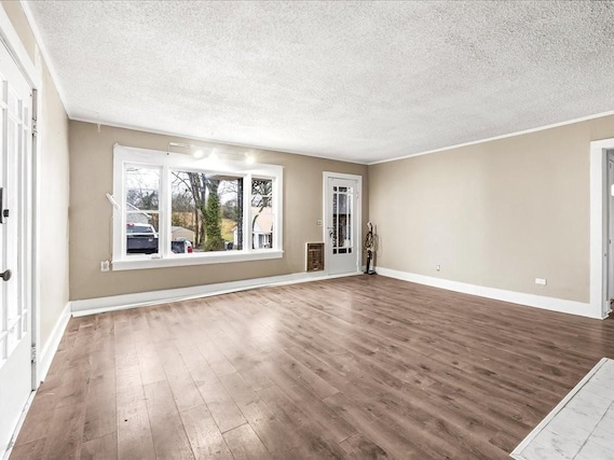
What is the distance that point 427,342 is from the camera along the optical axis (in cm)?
313

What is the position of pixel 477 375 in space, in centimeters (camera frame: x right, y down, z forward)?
(135, 115, 244)

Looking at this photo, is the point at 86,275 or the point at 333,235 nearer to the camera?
the point at 86,275

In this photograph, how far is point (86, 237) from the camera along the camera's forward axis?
4214mm

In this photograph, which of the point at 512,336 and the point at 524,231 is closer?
the point at 512,336

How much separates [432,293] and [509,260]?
1.28 meters

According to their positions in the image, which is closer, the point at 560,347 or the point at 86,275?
the point at 560,347

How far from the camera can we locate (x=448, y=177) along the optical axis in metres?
5.58

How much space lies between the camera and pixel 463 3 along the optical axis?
191 cm

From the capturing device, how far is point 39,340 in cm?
237

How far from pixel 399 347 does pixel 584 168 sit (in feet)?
11.4

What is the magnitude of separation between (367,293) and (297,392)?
321 cm

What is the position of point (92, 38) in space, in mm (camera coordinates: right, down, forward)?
(-1597, -1432, 2341)

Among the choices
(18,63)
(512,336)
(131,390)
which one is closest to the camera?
(18,63)

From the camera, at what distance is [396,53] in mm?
2462

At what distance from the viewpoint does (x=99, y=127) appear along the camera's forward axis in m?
4.27

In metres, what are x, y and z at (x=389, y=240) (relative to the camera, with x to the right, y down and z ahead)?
(1.81, 0.23, 6.79)

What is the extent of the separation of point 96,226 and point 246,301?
2295 mm

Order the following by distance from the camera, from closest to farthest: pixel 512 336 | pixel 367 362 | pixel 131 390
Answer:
pixel 131 390 < pixel 367 362 < pixel 512 336

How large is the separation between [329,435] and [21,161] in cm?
260

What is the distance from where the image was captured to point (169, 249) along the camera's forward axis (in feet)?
15.9

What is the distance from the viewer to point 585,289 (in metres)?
3.97

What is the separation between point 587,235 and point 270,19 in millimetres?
4536
